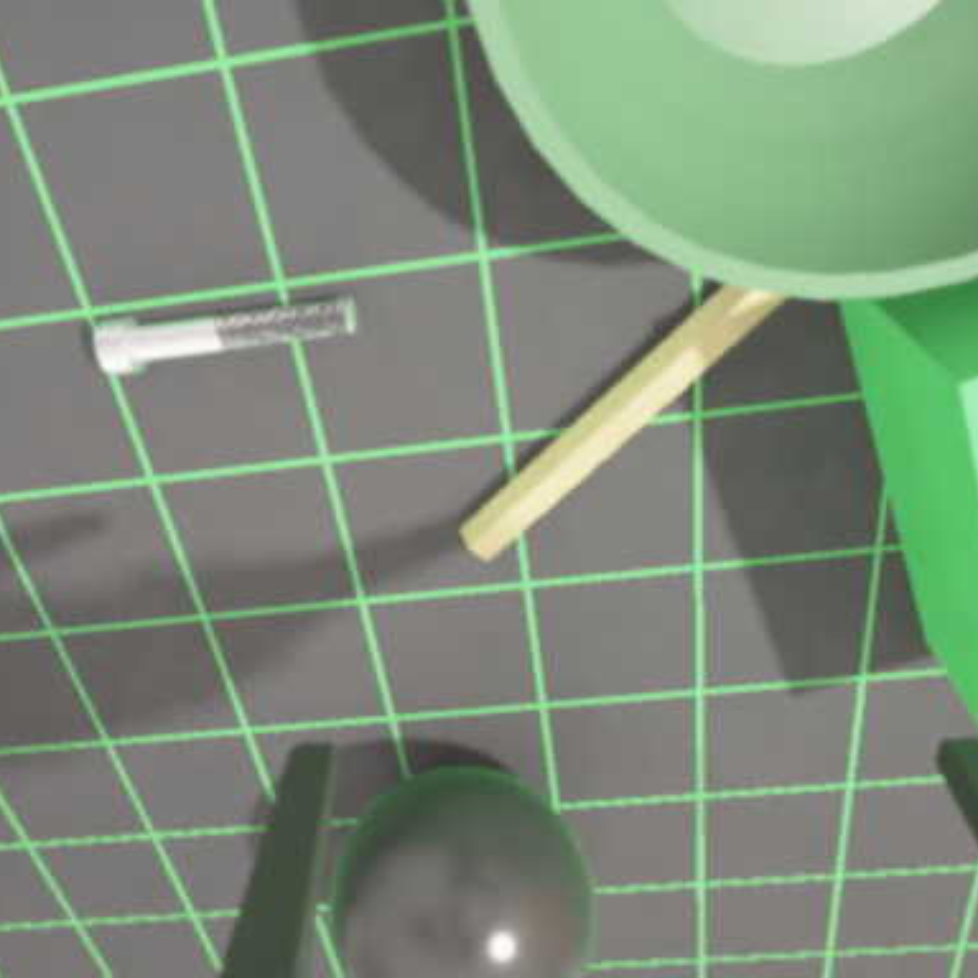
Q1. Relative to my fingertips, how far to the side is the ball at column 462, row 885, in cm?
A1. left: 1.7 cm

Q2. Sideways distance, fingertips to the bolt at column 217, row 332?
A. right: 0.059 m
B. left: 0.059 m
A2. B

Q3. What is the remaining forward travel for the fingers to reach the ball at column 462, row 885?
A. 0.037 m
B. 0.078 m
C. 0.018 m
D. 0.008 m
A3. A

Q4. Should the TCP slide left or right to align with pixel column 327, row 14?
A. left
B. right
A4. A

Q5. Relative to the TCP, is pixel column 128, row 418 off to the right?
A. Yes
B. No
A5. B

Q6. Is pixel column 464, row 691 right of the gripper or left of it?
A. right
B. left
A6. B

